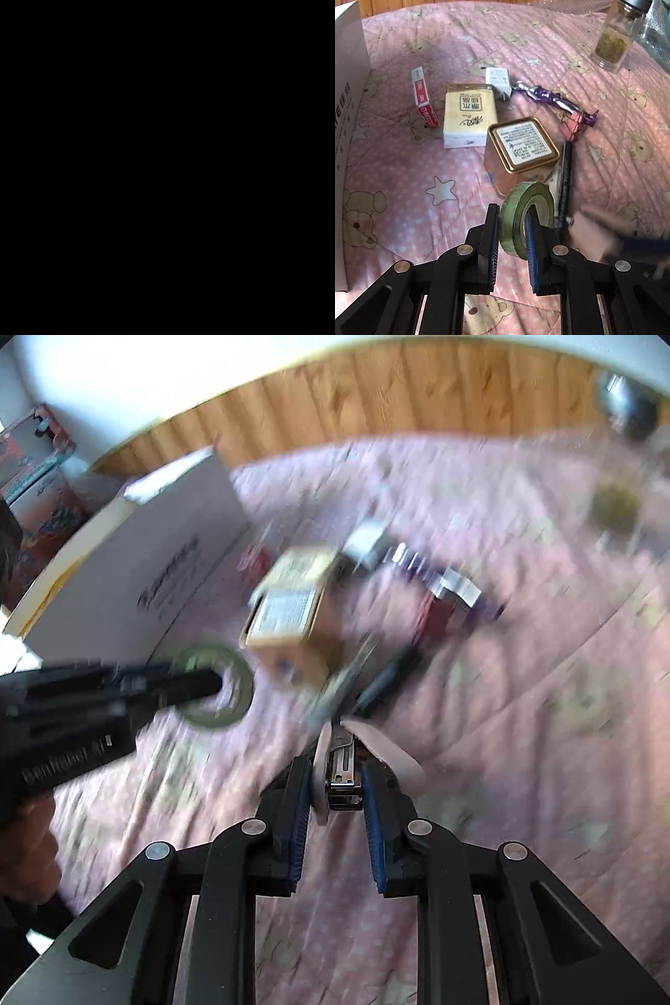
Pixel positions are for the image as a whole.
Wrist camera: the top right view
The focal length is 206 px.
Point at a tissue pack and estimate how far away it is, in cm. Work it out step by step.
Location: (468, 116)
Opposite edges: (444, 116), (497, 116)
Apparent size = 497 − 444 = 53 px
Physical size ≈ 5.2 cm
Distance from the camera = focal length × physical size ÷ apparent size = 206 × 5.2 ÷ 53 = 20.2 cm
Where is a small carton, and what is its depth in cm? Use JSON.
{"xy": [424, 100], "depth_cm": 17.9}
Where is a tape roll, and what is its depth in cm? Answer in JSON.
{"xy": [511, 222], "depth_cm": 10.4}
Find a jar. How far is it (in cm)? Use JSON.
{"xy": [618, 29], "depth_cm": 29.9}
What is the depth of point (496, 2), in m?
0.47
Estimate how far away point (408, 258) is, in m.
0.14
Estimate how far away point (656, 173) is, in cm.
23.2
